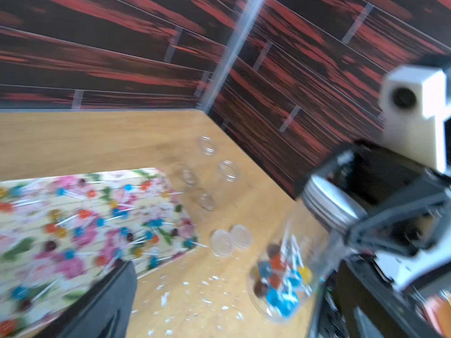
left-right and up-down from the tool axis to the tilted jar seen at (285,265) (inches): right 2, down 3
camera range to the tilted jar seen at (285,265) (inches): 7
